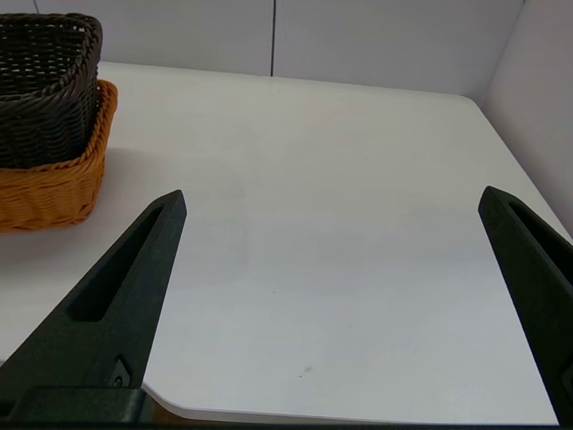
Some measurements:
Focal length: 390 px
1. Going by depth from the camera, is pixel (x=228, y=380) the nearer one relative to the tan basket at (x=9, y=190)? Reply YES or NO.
YES.
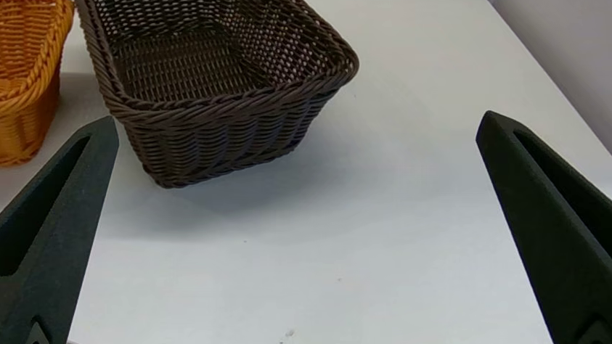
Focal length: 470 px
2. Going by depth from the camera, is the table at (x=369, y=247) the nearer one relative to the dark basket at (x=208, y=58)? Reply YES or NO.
YES.
